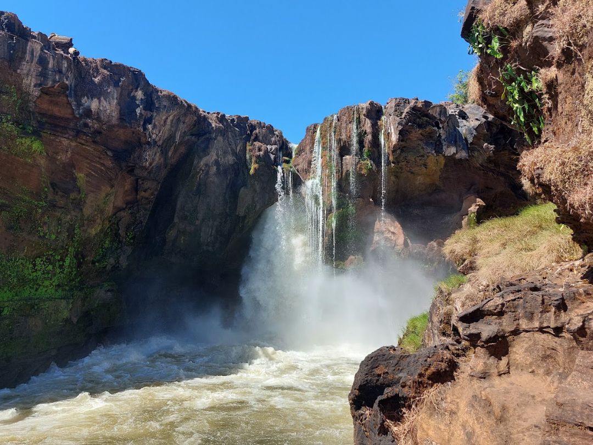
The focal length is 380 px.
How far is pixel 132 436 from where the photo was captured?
23.7 ft

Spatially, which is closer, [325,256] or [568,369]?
[568,369]

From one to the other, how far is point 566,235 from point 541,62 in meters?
2.66

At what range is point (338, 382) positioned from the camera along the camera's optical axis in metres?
10.9

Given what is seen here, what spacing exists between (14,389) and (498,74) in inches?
578

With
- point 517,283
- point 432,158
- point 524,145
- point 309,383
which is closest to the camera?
point 517,283

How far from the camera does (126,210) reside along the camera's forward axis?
656 inches

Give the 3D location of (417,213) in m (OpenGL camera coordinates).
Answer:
(5.96, 0.45, -19.03)

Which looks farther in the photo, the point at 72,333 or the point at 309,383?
the point at 72,333

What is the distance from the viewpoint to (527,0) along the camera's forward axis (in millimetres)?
5559

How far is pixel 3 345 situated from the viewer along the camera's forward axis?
37.8ft

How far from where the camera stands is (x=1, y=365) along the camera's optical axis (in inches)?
447

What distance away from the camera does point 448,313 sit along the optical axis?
22.6 ft

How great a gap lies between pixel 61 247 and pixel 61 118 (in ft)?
14.7

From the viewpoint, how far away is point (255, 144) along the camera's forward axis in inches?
822

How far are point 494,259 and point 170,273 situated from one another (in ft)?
51.7

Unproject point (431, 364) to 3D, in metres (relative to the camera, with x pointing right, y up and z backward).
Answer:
(1.60, -1.69, -4.58)

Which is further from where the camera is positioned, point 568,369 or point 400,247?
point 400,247

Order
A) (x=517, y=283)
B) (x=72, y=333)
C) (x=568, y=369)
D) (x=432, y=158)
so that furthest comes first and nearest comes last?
(x=432, y=158)
(x=72, y=333)
(x=517, y=283)
(x=568, y=369)

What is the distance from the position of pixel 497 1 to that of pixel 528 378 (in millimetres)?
5742

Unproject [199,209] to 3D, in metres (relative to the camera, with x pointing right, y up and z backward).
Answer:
(-4.85, 0.67, -19.16)

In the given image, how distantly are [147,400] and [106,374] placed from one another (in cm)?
383

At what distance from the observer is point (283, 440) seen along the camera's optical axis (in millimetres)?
6898
